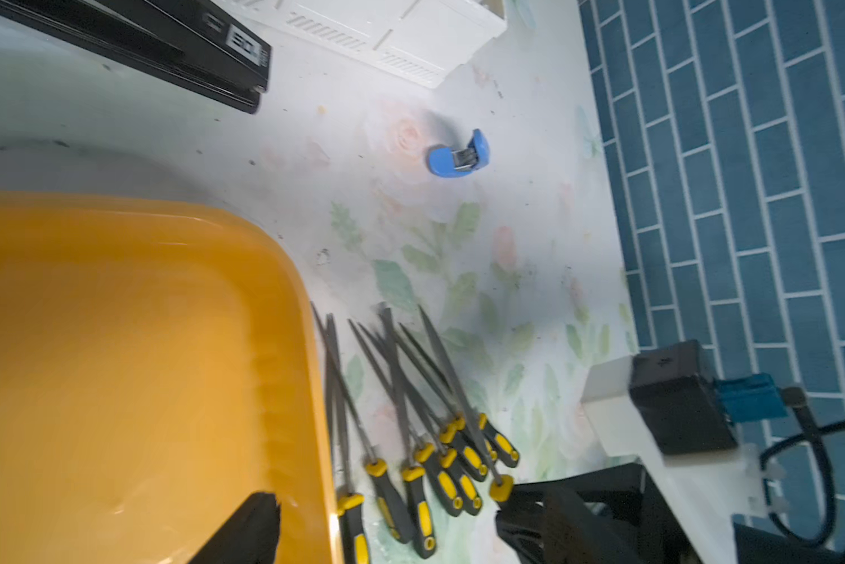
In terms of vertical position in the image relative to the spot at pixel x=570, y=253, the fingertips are further down.
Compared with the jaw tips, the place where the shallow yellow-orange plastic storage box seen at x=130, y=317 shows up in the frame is higher.
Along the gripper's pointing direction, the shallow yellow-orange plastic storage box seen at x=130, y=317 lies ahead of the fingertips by 105 millimeters.
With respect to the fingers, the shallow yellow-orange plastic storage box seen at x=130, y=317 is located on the left.
